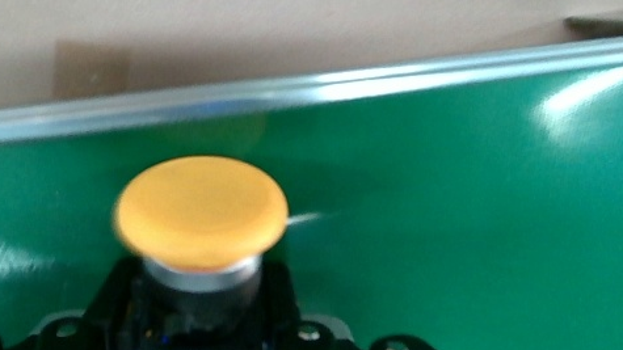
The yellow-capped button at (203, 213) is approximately 43 millimetres in width.
